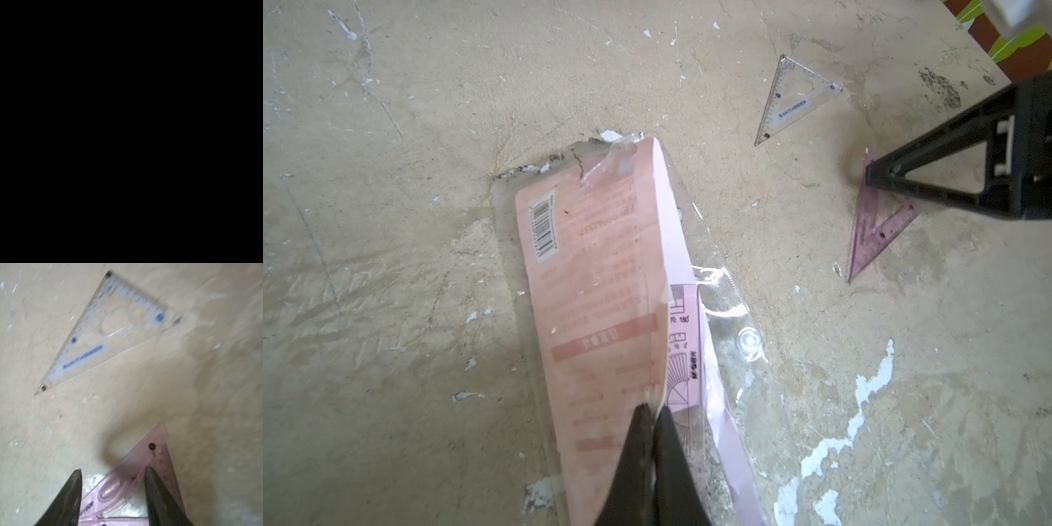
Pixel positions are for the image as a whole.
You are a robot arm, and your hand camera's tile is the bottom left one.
[request] In the wrist camera image, what side-to-side and up-down translation aligns the tool tip with the pink triangle ruler at <159, 445>?
[reply] 0.030 m to the right, 0.017 m up
[request] Forward gap along the approach axis between gripper tips and the pink triangle ruler at <159, 445>?
[reply] 0.010 m
